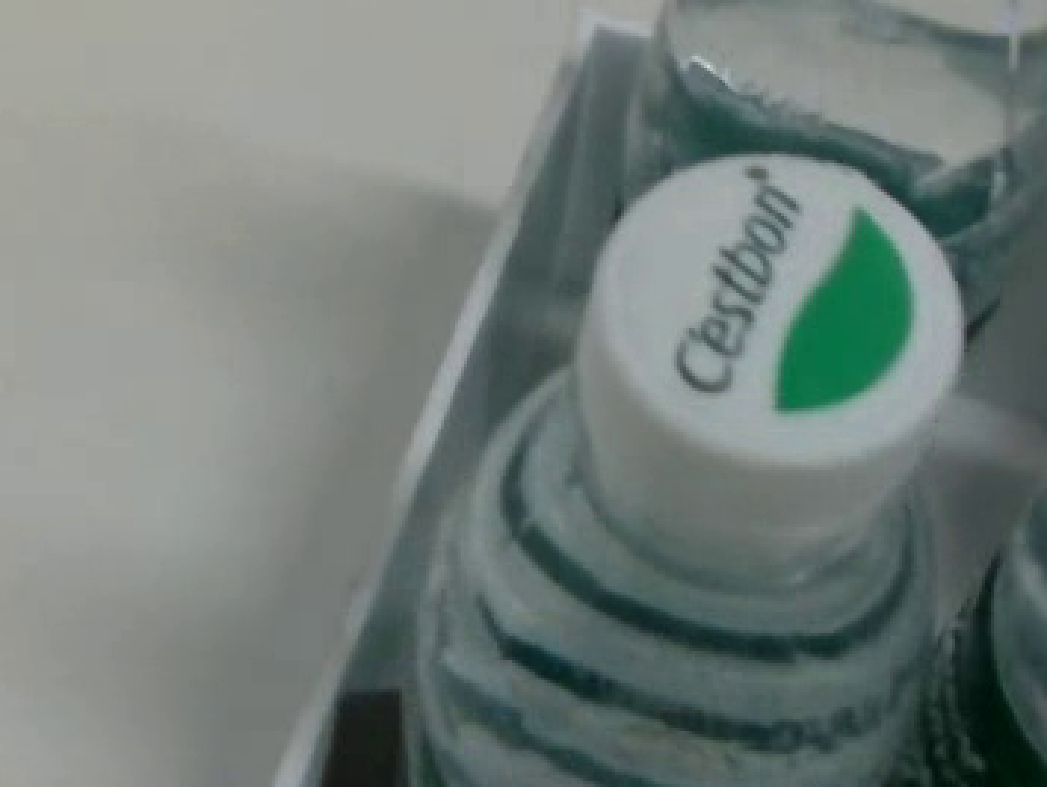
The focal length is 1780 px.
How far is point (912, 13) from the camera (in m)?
0.210
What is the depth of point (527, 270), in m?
0.306
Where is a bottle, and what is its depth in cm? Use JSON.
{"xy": [761, 374], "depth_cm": 14.5}
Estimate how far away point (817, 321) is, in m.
0.147
